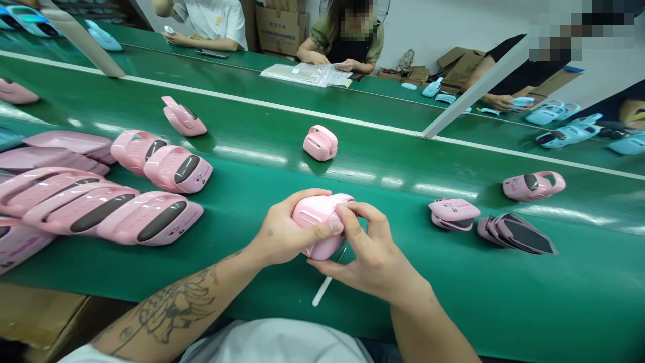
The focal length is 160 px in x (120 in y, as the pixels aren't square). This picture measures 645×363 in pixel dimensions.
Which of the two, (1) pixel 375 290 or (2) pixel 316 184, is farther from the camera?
(2) pixel 316 184

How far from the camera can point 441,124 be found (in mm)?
615

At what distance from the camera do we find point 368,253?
0.170 metres

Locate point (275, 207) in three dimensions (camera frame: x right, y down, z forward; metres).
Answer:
(-0.063, 0.046, 0.214)

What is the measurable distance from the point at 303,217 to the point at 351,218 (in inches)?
2.39

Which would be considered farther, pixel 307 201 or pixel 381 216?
pixel 307 201

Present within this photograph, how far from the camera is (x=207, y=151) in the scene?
48.8 centimetres

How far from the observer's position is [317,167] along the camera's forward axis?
0.490 metres

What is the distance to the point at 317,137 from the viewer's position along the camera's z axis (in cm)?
45.1

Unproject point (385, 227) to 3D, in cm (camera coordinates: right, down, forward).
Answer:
(7.3, 6.9, 18.4)

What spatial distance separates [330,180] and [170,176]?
353mm

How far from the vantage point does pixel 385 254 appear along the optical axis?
0.175 metres

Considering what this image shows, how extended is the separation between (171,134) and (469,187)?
3.337ft

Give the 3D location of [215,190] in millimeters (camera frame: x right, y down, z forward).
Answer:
(-261, 28, 387)

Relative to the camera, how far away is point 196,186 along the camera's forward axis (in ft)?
1.185

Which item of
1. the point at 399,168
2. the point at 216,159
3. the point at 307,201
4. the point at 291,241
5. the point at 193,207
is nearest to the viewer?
the point at 291,241

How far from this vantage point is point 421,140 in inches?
26.54

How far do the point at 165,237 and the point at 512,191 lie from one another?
947 mm

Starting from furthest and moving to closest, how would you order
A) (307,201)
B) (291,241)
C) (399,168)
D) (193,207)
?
1. (399,168)
2. (193,207)
3. (307,201)
4. (291,241)

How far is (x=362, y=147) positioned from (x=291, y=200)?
475 millimetres

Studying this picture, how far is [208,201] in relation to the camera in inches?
14.55

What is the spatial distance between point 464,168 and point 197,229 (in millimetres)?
853

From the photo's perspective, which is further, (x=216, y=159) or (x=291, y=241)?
(x=216, y=159)
